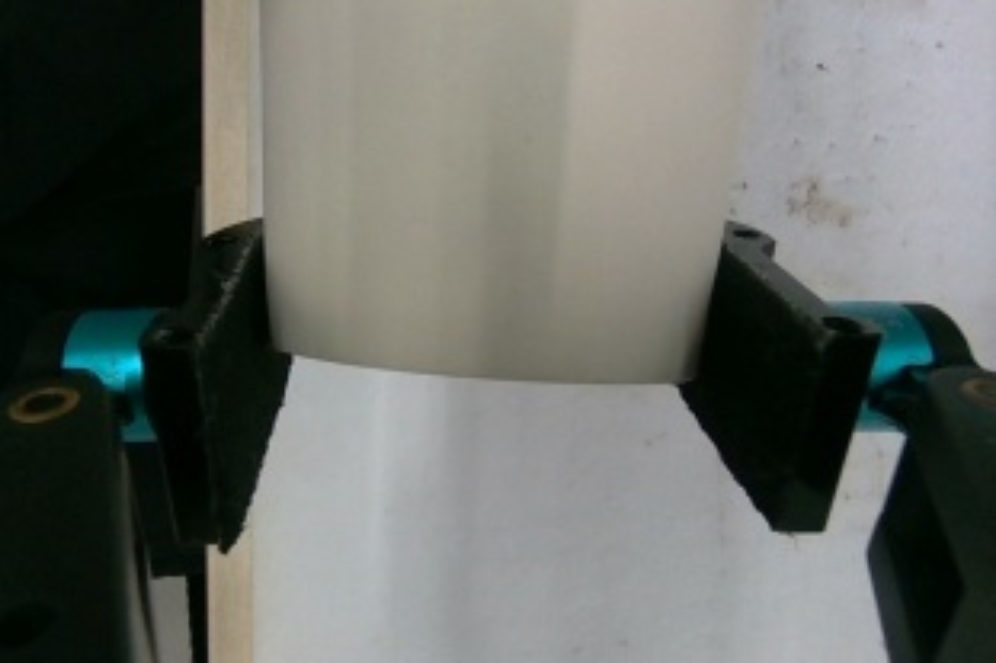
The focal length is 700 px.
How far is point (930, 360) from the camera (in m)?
0.067
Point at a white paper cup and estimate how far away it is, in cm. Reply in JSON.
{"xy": [504, 56], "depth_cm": 5.8}
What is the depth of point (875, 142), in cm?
21.7
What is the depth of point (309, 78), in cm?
6.6
